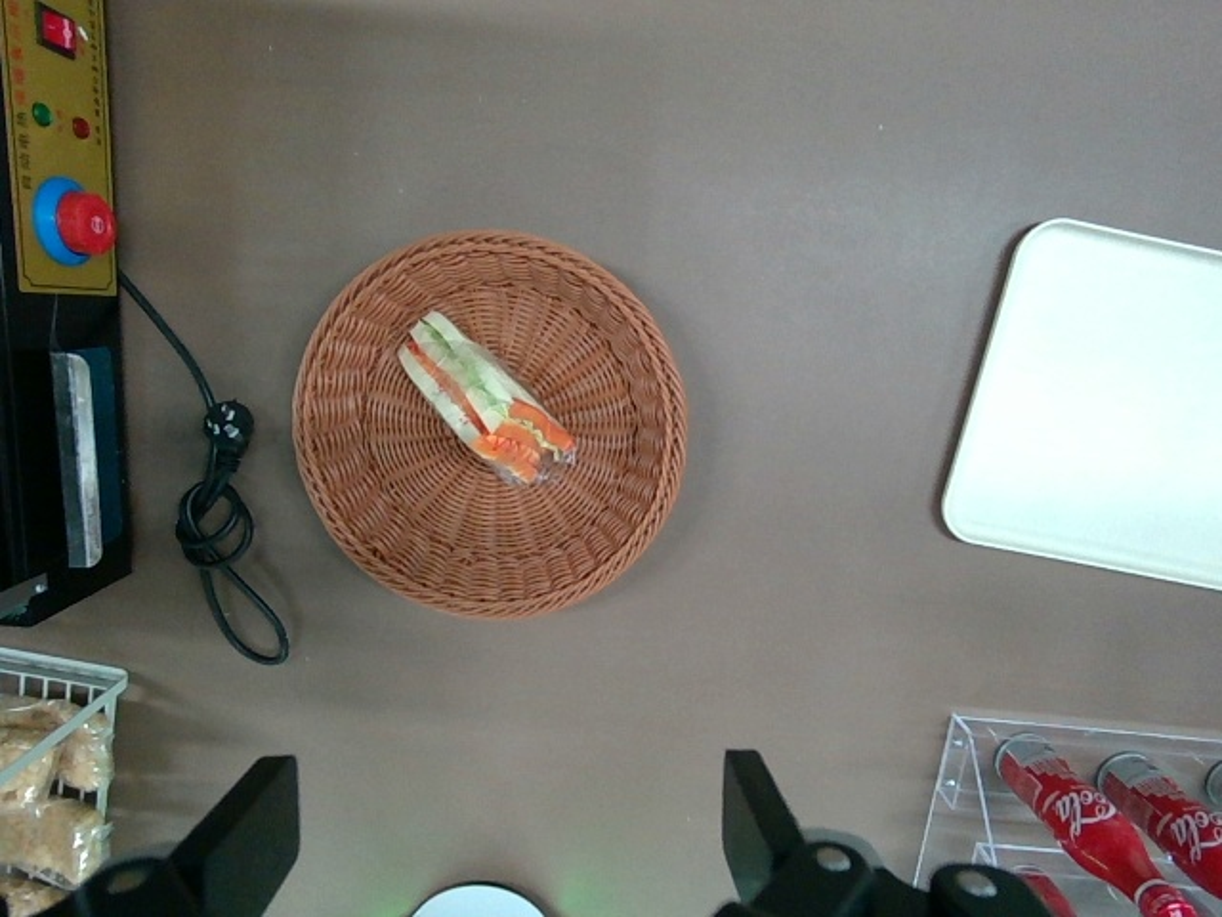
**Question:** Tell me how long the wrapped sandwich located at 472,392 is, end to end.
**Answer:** Roughly 0.152m.

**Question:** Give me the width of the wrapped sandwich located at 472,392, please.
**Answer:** Roughly 0.055m.

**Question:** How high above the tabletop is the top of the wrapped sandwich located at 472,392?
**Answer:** Roughly 0.094m.

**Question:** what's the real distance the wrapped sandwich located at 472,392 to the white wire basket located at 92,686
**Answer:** Roughly 0.435m.

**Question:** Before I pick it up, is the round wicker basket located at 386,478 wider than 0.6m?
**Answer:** No.

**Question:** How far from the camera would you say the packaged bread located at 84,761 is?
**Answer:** Roughly 0.601m.

